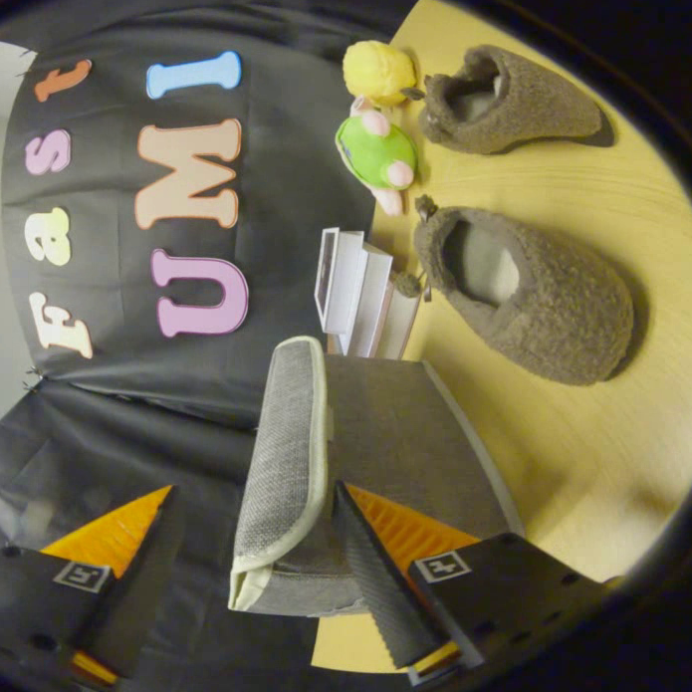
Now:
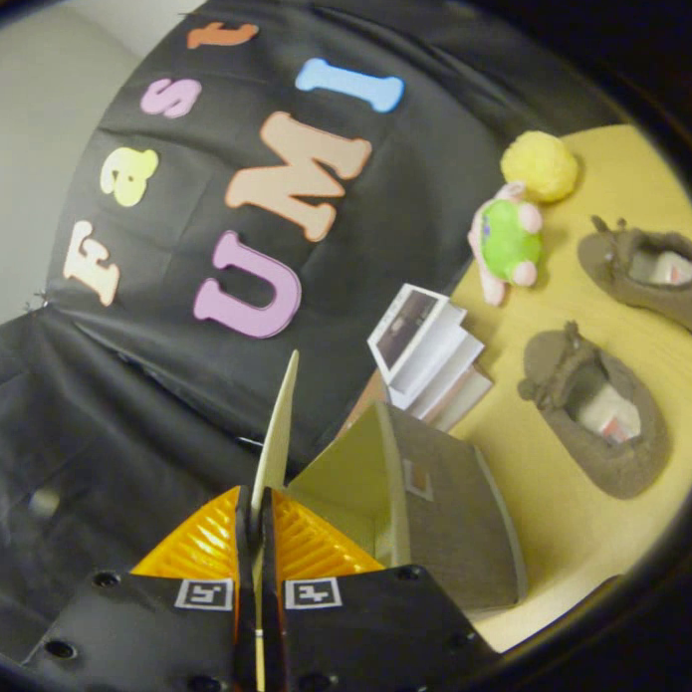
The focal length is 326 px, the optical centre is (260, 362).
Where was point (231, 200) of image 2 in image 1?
[143, 222]
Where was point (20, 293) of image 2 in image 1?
[15, 376]
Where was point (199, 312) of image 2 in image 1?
[168, 330]
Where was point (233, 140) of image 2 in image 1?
[120, 169]
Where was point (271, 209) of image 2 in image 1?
[181, 215]
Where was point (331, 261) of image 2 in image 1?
[256, 238]
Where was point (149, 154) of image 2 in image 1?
[57, 211]
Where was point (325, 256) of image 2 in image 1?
[248, 236]
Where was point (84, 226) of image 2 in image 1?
[37, 297]
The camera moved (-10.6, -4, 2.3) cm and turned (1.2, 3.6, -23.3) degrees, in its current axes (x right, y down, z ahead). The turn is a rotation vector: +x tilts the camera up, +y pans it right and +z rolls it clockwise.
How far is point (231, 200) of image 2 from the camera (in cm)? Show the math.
Same point in image 1: (143, 222)
Lens distortion: too large to triangulate
Estimated depth ≈ 81.7 cm
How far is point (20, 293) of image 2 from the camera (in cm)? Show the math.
Same point in image 1: (15, 376)
Lens distortion: too large to triangulate
Estimated depth ≈ 114.1 cm
